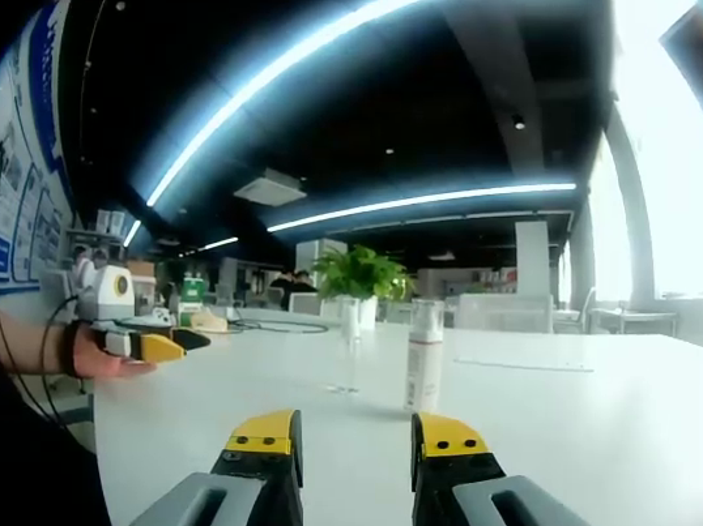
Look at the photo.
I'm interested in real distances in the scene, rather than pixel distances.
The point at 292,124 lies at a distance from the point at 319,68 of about eighty-five centimetres.
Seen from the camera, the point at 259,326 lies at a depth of ninety-four centimetres.
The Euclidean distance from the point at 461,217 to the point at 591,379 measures four hundred seventy-four centimetres.
